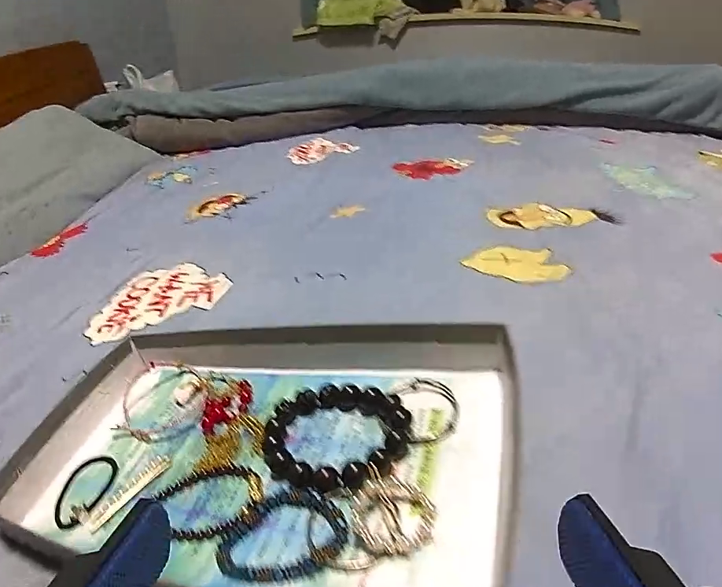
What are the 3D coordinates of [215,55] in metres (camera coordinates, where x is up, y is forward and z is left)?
(1.256, 2.218, 0.735)

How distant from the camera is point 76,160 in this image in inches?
40.32

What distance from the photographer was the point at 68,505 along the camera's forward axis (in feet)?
0.795

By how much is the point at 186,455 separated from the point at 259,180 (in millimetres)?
649

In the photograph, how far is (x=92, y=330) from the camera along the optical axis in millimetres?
449

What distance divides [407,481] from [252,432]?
10.6 centimetres

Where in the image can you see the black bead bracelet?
(338, 437)

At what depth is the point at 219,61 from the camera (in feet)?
7.330

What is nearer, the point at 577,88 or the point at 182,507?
the point at 182,507

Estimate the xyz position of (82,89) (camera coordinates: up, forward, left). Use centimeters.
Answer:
(82.3, 151.5, 103.8)

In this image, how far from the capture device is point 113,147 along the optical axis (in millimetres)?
1145

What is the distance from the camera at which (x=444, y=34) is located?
200.4 cm

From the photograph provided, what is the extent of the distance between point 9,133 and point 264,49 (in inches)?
59.13

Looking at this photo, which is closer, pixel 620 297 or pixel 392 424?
pixel 392 424

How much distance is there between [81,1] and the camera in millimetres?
1511

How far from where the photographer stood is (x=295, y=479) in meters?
0.237

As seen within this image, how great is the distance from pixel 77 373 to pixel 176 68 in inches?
92.96

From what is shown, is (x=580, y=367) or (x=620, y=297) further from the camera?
(x=620, y=297)
